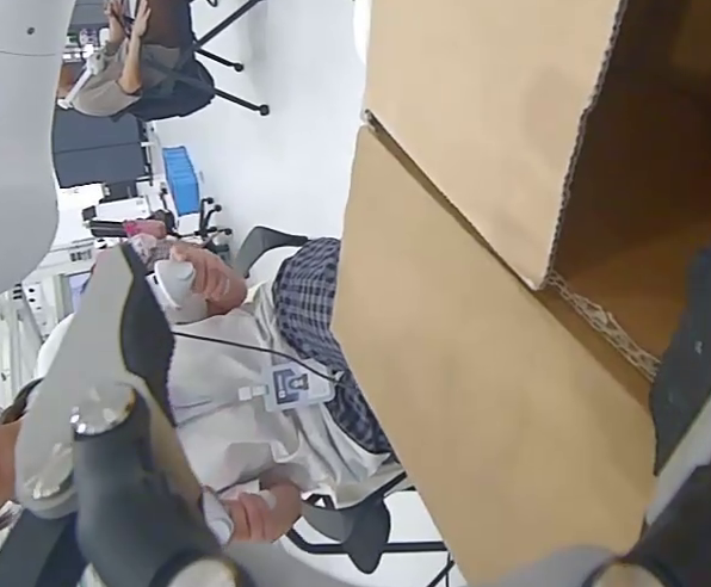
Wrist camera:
- Which is farther out, the surface at x=290, y=148 or the surface at x=204, y=175? Tell me briefly.
- The surface at x=204, y=175 is more distant.
- Which would the camera see as farther away: the surface at x=654, y=396 or the surface at x=443, y=323? Tell me briefly.
- The surface at x=443, y=323 is further.
- Estimate how far from the lens the surface at x=502, y=134 is. [centimetres] Tell me briefly.
- That's 13.7 cm.
- How far away from the viewer does the surface at x=427, y=369 sit (centimetres)? Tell me briefly.
- That's 20.8 cm.
- Can you tell how far the surface at x=433, y=264 is from the camera (centimetres)? Tell me briefly.
- 19.2 cm, roughly.
- Please compute the straight-line distance between the surface at x=290, y=148 and the surface at x=427, y=369. [centimetres] Tell me briefly.
- It comes to 257.2 cm.
